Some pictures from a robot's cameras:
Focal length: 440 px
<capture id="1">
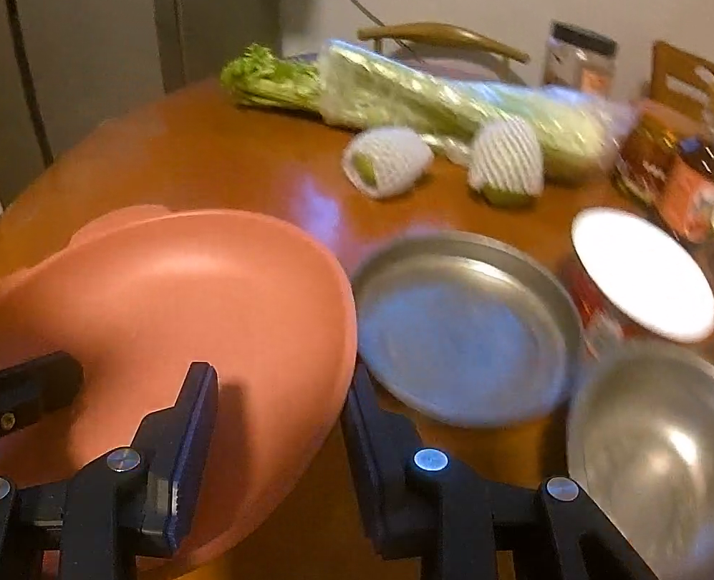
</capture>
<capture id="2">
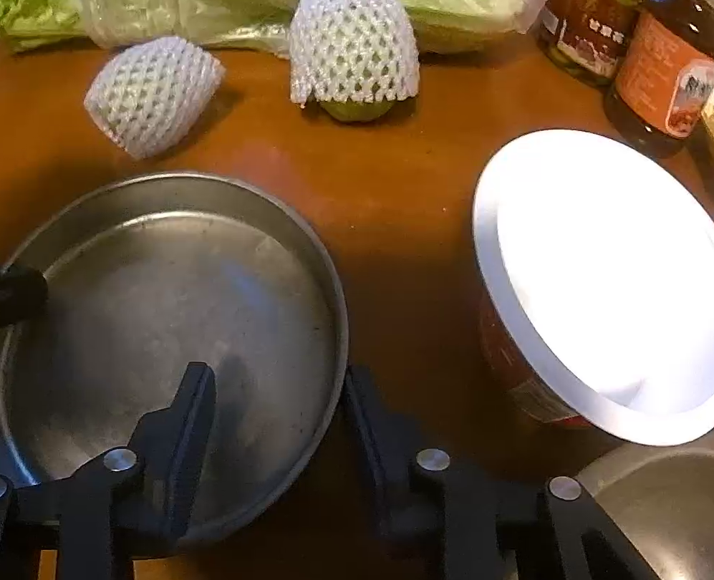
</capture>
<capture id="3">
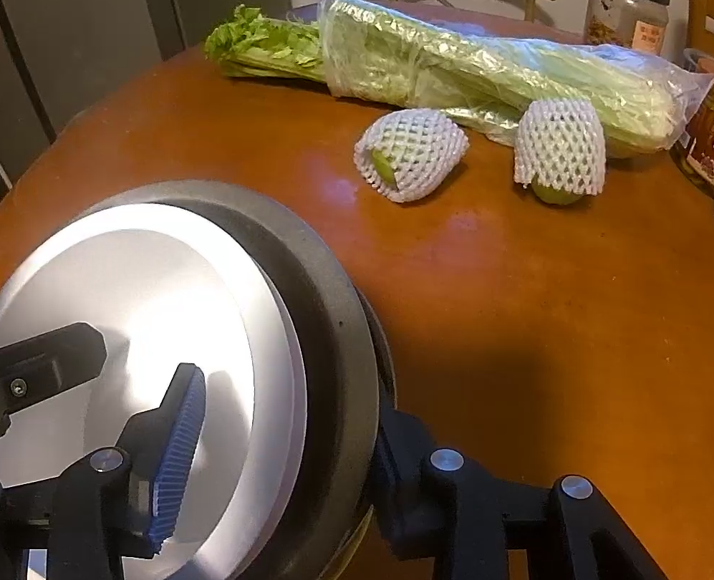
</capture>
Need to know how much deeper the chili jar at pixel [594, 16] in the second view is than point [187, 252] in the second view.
Approximately 5.5 cm

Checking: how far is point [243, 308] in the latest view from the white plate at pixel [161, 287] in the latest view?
Approximately 4.7 cm

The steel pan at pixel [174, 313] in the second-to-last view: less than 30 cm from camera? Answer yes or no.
Yes

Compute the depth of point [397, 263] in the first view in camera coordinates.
Approximately 27.7 cm

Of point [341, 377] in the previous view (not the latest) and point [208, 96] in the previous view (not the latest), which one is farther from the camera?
Point [208, 96] in the previous view (not the latest)

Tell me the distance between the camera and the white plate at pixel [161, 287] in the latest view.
Approximately 12.2 cm

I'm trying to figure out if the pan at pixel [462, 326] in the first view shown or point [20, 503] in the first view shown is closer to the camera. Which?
Point [20, 503] in the first view shown

